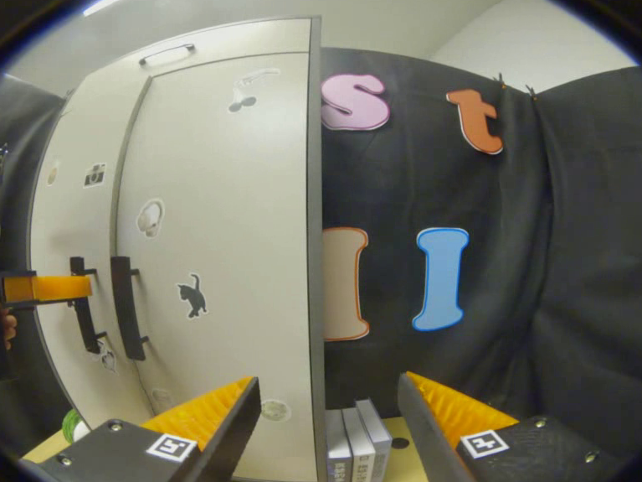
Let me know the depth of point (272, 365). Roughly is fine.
29 cm
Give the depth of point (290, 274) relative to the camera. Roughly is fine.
29 cm
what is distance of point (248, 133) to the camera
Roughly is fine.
29 cm
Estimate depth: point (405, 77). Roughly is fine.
66 cm
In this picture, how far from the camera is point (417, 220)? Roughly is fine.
62 cm
